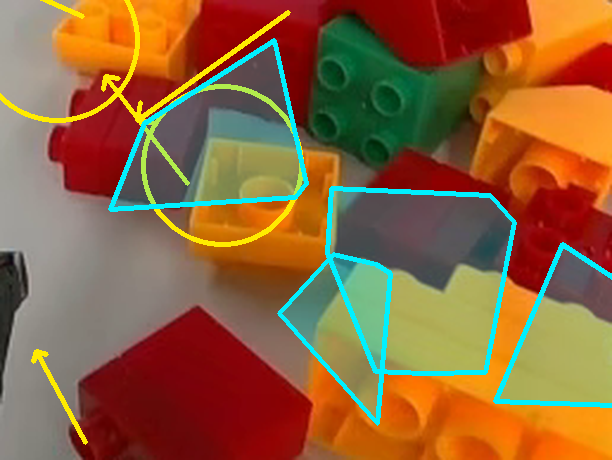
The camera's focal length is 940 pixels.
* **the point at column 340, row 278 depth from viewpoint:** 0.206m
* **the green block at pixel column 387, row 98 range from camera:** 0.223m
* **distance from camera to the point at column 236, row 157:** 0.211m
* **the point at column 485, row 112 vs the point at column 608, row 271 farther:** the point at column 485, row 112
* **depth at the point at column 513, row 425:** 0.147m
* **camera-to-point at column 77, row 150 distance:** 0.208m
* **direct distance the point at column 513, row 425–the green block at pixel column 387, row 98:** 0.099m
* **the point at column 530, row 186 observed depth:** 0.215m
